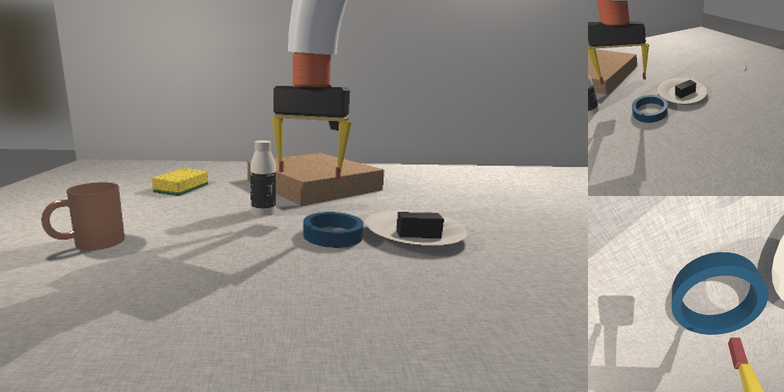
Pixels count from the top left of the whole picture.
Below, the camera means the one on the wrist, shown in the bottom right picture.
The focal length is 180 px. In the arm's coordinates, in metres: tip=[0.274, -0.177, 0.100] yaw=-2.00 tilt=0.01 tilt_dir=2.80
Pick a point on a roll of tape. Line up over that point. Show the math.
Roll of tape: pixel (715, 268)
Spot straight below the gripper: (663, 267)
Gap right in the image ≈ 0.046 m
Gap up in the image ≈ 0.015 m
Image right, in the arm's axes = (cos(yaw), sin(yaw)) = (cos(-2.00), sin(-2.00)) = (-0.416, -0.909)
Image up, in the arm's axes = (-sin(yaw), cos(yaw)) = (0.909, -0.416)
Move = gap right × image right + gap up × image up = 0.046 × (-0.416, -0.909) + 0.015 × (0.909, -0.416) = (-0.006, -0.048) m
Target = tip + move = (0.274, -0.177) + (-0.006, -0.048) = (0.268, -0.225) m
Length of the move = √((-0.006)² + (-0.048)²) = 0.048 m
Lined up to begin with (within 0.02 m)? 0.048 ≥ 0.02, so no
